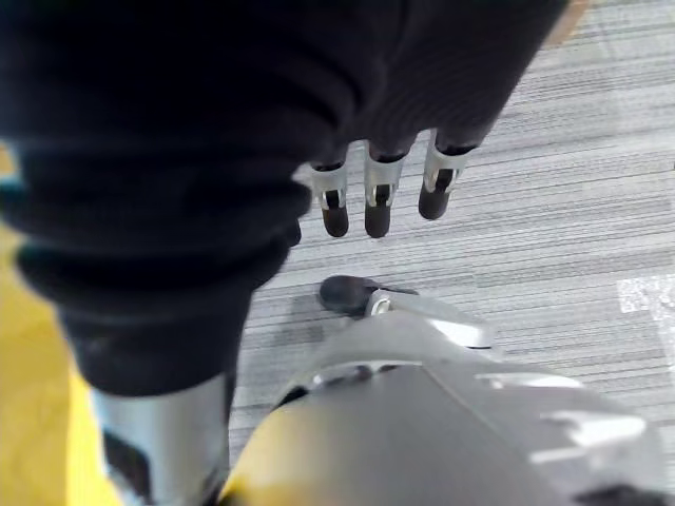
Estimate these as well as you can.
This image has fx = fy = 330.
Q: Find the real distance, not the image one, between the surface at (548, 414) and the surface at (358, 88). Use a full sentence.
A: Going straight from the surface at (548, 414) to the surface at (358, 88) covers 5.7 inches.
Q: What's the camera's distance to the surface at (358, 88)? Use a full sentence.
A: The camera is separated from the surface at (358, 88) by 2.6 inches.
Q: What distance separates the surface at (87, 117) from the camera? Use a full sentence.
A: The surface at (87, 117) is at a depth of 1.9 inches.
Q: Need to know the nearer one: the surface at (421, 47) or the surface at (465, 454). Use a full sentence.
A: Comparing the surface at (421, 47) with the surface at (465, 454), the nearer to the camera is the surface at (421, 47).
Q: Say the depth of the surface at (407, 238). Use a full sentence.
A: The distance between the lens and the surface at (407, 238) is 24.1 inches.
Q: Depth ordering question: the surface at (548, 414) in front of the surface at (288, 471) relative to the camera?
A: nope
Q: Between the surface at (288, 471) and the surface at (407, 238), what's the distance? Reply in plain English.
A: Straight-line distance, the surface at (288, 471) to the surface at (407, 238): 22.4 inches.
